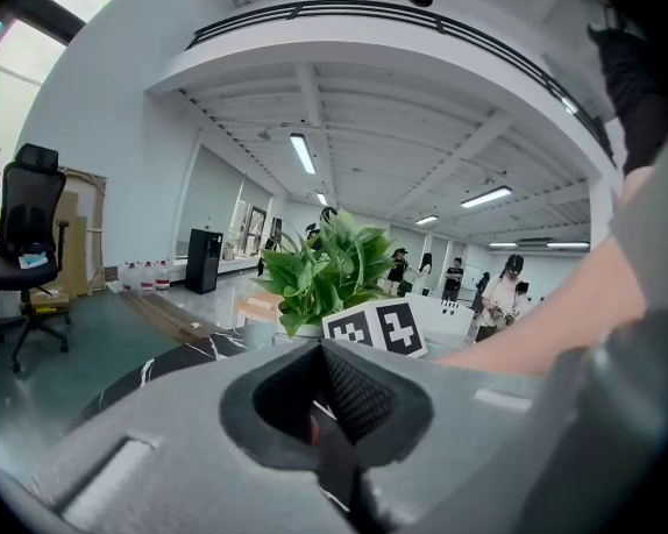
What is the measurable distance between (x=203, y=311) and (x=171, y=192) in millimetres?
1817

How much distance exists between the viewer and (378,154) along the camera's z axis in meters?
2.510

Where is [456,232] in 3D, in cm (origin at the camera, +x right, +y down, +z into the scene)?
(340.0, -91.9, 431.3)

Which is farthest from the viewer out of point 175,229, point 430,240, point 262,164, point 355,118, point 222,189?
point 430,240

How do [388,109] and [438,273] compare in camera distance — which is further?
[438,273]

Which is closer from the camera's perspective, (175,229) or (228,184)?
(175,229)

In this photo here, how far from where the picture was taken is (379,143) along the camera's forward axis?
7.218 ft

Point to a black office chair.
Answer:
[30, 235]

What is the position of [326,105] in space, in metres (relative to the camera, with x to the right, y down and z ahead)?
(-0.054, -1.897, 1.594)

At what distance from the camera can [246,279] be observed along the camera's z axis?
3842mm

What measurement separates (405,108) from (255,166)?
3.493 m

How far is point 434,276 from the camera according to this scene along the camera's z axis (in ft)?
14.553

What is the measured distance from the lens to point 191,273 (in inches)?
94.70

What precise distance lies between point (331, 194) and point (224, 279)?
11.076 feet

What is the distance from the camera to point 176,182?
1.858 metres

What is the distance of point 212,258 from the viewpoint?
255.4 centimetres

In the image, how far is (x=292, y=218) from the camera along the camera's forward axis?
190.49 inches

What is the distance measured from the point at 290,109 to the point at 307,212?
10.101ft
